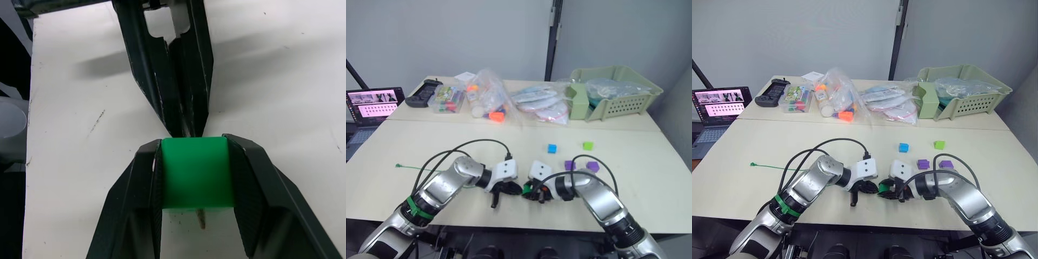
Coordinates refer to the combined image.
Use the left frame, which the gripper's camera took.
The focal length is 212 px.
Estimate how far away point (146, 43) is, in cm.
8.6
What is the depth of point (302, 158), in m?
0.110
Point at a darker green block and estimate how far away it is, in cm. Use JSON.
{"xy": [196, 171], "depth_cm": 8.3}
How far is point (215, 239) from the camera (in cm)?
9.2
